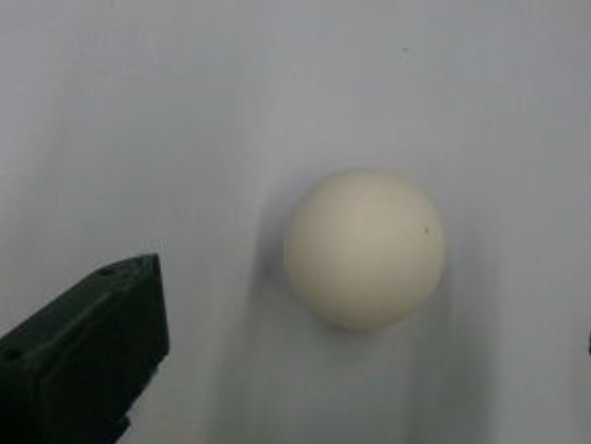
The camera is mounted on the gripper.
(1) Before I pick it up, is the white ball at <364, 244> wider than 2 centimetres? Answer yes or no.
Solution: yes
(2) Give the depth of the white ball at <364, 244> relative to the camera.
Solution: Its depth is about 9.5 centimetres.
